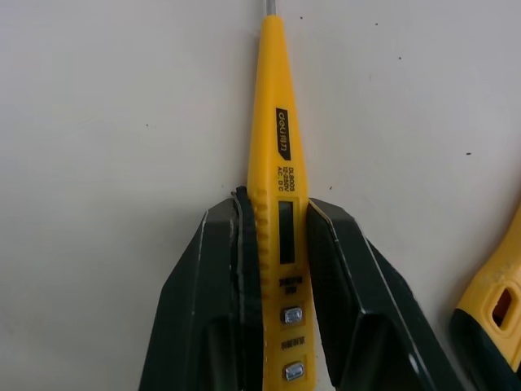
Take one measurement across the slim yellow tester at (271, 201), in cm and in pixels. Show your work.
True span ≈ 1.7 cm
Opposite edges: (251, 203), (307, 200)
Span in pixels = √((307 − 251)² + (203 − 200)²) = 56 px
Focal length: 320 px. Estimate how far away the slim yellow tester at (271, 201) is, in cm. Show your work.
Distance = focal length × true span / span in pixels = 320 × 1.7 / 56 = 9.7 cm
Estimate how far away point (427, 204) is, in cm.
11.1
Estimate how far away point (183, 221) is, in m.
0.098
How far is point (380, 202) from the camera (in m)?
0.108
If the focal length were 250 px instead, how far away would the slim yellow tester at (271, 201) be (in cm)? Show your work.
Distance = focal length × true span / span in pixels = 250 × 1.7 / 56 = 7.6 cm
